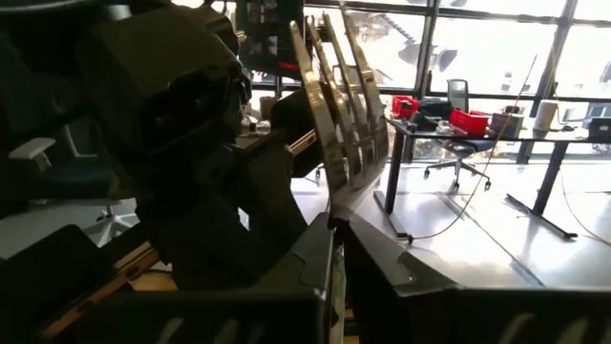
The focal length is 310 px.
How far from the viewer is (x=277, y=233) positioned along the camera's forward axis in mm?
149

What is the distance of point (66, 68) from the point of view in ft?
0.473

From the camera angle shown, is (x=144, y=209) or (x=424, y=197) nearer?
(x=144, y=209)

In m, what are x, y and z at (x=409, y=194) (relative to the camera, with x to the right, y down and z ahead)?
(1.022, 0.232, 3.203)

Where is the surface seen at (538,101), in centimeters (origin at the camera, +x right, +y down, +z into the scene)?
(297.2, -91.3, 398.6)

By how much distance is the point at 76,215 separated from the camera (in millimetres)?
2197

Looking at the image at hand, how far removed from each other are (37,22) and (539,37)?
488.5 centimetres

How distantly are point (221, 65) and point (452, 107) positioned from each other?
9.455 feet

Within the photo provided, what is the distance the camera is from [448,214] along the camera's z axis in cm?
286.6

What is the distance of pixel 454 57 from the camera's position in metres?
3.779

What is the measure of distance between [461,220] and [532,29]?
268.5 centimetres

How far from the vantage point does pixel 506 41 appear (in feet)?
12.253

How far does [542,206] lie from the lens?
2.911 m

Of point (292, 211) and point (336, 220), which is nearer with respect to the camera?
point (336, 220)

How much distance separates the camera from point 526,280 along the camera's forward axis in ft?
6.748

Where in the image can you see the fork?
(341,105)

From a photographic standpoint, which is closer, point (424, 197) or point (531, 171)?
point (424, 197)

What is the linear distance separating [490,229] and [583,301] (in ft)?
10.083
